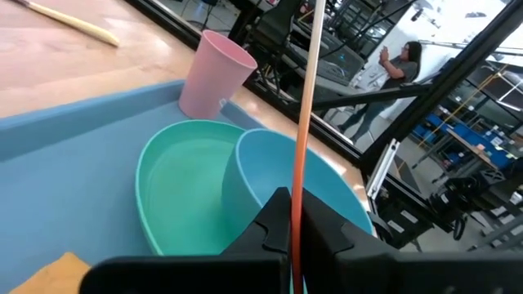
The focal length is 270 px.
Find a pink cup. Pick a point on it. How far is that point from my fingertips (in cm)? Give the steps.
Where the fingertips would meet: at (288, 195), depth ≈ 11.0 cm
Pink cup: at (214, 73), depth ≈ 33.4 cm
Ahead = object depth - fingertip depth = 33.4 - 11.0 = 22.4 cm
Right of the fingertips ≈ -7.2 cm
Down from the fingertips ≈ -11.5 cm
Straight-line distance = √(ahead² + right² + down²) = √(22.4² + (-7.2)² + (-11.5)²) = 26.2 cm
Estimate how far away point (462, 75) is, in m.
0.515
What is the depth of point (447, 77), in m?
0.528
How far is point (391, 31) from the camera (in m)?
3.902
